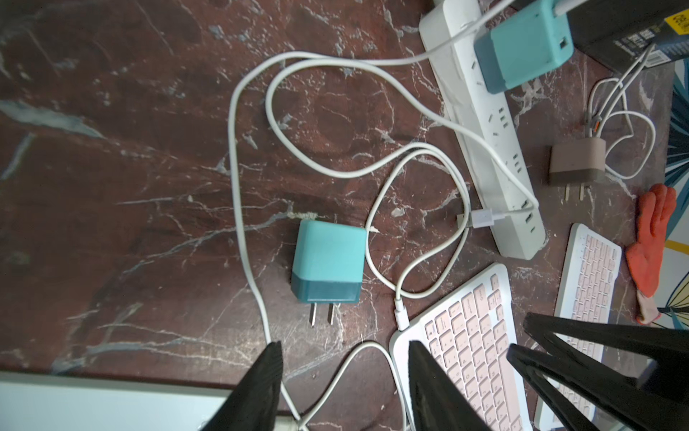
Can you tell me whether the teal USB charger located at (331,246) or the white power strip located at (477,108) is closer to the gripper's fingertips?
The teal USB charger.
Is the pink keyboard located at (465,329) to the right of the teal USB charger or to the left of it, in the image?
Right.
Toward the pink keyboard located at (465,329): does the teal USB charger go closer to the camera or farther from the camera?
Farther.
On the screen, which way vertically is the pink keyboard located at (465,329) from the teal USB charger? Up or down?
Down.
